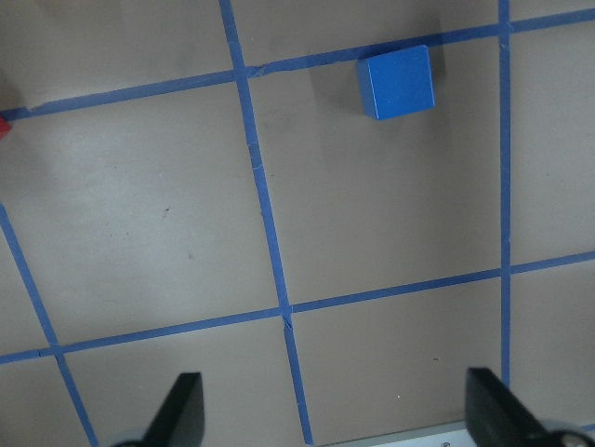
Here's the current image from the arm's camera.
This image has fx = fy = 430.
**Question:** Compute the distance along the gripper's forward axis from the finger tips to the red block seen at column 5, row 126. Measure in inches. Just the number.
**Answer:** 9.1

**Question:** Forward distance along the gripper's pointing direction, fingertips to the blue block seen at column 395, row 79 (inches)? Just the number.
**Answer:** 8.0

**Question:** which way to nudge the arm for the blue block seen at column 395, row 79, left or right
**Answer:** right

**Question:** How much up-down offset separates the red block seen at column 5, row 126 from the TCP's approach line in the tool frame (inches)?
**Answer:** 4.7 up

**Question:** Compute the lateral displacement of the red block seen at column 5, row 126 from the center of the fingertips. Measure in inches.
**Answer:** 10.7 to the left

